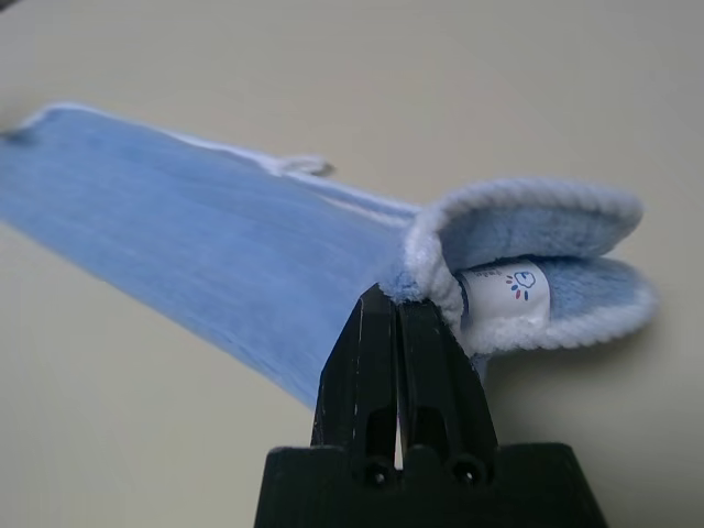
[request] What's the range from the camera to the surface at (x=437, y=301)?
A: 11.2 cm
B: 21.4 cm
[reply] A
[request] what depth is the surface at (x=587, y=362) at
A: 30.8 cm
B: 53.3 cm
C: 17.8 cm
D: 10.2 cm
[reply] C
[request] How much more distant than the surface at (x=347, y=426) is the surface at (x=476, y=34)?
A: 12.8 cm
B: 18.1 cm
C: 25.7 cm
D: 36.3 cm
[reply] C
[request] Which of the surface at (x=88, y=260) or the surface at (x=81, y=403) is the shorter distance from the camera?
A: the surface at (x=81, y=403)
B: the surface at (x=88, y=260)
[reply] A
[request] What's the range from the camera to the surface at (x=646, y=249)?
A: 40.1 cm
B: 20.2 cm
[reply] B
